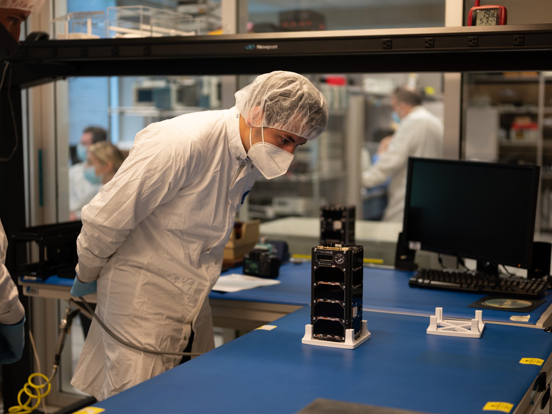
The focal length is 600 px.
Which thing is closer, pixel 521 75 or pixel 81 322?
pixel 81 322

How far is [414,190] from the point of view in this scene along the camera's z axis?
2.51m

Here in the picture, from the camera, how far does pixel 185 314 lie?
6.44 feet

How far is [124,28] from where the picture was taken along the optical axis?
271 cm

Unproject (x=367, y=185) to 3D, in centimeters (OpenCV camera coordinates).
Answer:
(83, -20, 549)

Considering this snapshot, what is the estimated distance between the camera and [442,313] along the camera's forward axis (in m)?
1.93

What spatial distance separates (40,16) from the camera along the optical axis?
327 centimetres

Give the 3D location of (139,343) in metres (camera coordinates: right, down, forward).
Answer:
(-0.43, 0.43, 1.89)

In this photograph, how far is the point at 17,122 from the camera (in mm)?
2881

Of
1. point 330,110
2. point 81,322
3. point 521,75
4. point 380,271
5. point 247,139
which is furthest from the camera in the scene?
point 521,75

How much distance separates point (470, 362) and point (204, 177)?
95 centimetres

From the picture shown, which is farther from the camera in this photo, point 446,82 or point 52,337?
point 52,337

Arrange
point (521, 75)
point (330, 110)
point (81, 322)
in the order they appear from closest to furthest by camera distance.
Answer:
1. point (81, 322)
2. point (330, 110)
3. point (521, 75)

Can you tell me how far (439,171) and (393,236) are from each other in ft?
3.48

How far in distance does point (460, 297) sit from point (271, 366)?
1.01 meters

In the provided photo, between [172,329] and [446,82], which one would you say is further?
[446,82]

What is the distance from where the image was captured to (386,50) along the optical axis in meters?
2.10

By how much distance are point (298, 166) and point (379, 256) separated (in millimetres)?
3138

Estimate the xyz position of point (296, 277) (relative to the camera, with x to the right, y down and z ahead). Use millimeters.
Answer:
(87, 303, 2578)

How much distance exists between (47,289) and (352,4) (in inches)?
90.7

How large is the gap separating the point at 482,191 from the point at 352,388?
123cm

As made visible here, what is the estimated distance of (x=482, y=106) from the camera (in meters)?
8.10

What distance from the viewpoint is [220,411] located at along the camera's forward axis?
120cm
